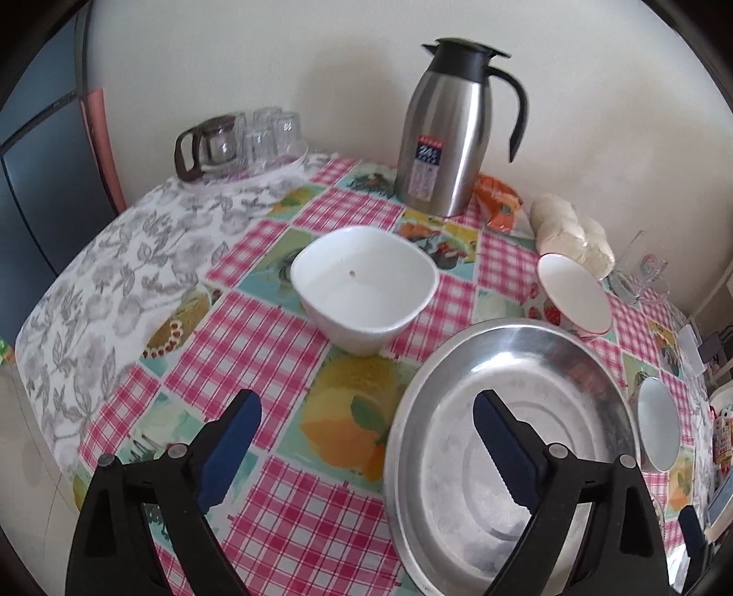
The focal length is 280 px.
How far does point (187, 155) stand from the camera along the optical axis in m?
0.396

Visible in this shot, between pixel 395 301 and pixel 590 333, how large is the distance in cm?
20.3

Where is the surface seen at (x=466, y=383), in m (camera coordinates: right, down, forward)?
(0.077, 0.052, 0.200)

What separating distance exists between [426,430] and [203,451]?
0.472ft

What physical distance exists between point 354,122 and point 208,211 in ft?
1.096

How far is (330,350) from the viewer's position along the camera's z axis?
0.805 ft

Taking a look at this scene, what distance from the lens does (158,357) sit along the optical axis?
0.716ft

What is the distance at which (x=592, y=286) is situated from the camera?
25.6 centimetres

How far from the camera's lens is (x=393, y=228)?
35.8 cm

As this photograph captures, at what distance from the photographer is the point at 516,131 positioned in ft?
0.881

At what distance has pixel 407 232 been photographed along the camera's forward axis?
1.172 feet

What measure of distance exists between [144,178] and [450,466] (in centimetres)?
132.8

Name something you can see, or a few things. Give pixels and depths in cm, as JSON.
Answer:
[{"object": "square white bowl", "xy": [364, 287], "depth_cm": 28.8}]

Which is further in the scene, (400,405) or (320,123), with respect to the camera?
(320,123)

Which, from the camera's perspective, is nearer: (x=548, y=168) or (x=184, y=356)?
(x=184, y=356)

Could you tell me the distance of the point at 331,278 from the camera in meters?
0.272

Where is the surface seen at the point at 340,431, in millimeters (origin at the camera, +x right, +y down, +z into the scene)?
(-20, 89, 204)

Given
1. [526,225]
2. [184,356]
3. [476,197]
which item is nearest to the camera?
[184,356]
